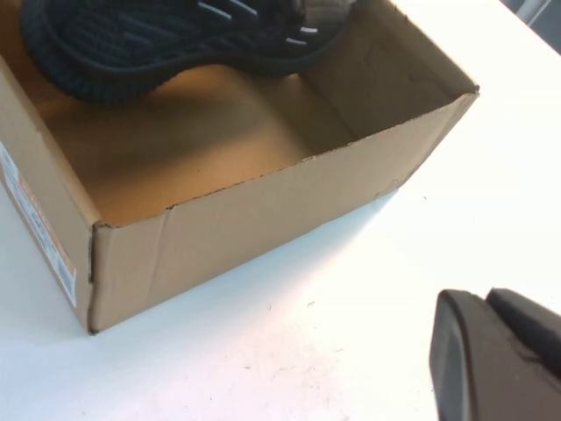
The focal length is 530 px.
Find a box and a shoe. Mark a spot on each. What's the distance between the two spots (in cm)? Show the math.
Box: pixel (149, 196), depth ~ 42.0 cm
Shoe: pixel (106, 52), depth ~ 35.4 cm
Offset across the image ~ 9.3 cm
Depth offset = 42.0 - 35.4 = 6.6 cm
Straight-line distance = sqrt(offset across the image**2 + depth offset**2) = sqrt(9.3**2 + 6.6**2) = 11.4 cm
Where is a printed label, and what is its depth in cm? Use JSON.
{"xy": [51, 246], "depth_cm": 33.2}
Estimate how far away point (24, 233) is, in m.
0.376
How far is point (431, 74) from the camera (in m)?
0.436
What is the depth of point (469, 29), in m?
0.725
